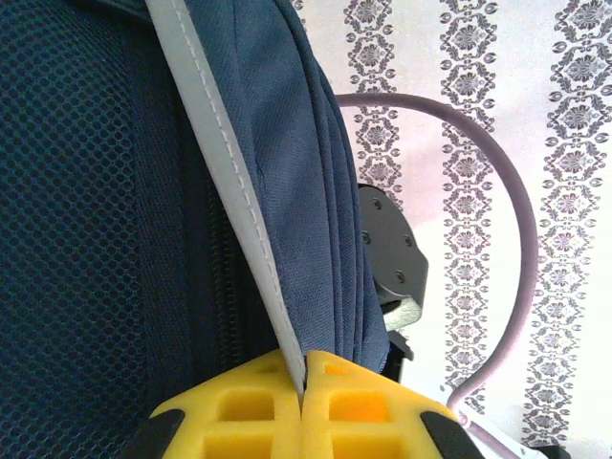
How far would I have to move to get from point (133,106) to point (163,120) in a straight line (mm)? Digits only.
8
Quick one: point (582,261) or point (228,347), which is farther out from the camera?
point (582,261)
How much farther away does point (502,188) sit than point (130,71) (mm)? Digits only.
463
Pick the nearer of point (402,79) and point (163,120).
point (163,120)
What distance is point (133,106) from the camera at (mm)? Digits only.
94
